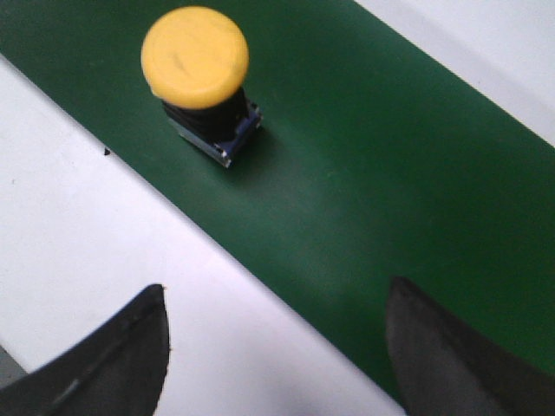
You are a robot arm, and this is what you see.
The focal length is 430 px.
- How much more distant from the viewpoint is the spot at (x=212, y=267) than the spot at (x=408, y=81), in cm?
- 5 cm.
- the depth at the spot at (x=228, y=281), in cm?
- 28 cm.
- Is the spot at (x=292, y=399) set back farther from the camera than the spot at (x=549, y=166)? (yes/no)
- Yes.
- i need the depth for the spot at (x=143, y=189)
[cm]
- 29 cm.
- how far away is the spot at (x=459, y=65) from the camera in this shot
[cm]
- 31 cm.
